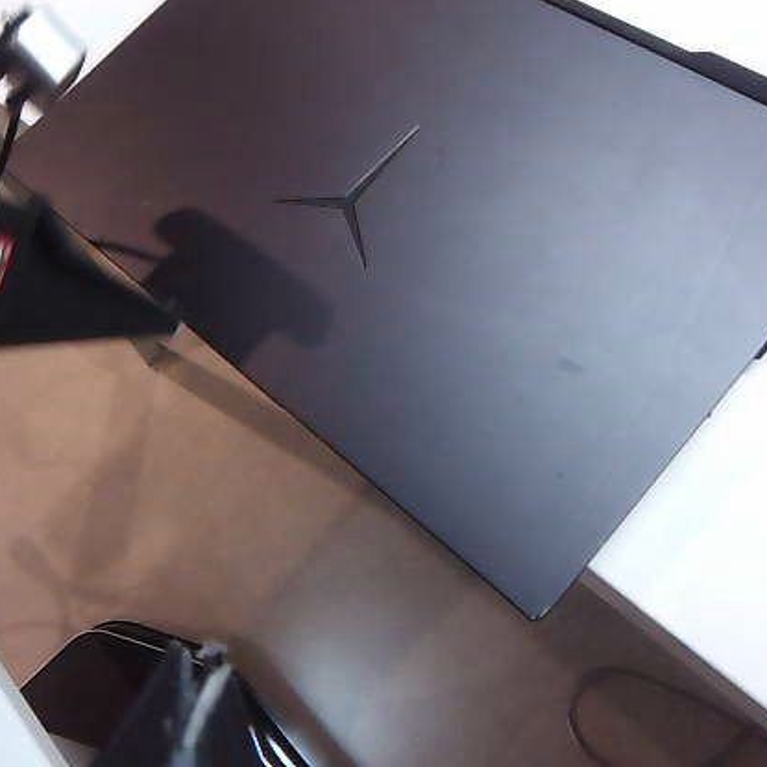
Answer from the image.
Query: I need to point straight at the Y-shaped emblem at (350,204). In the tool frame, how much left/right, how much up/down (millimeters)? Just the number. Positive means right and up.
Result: 42, -80
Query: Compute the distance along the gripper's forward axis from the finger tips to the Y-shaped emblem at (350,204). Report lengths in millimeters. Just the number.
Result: 308
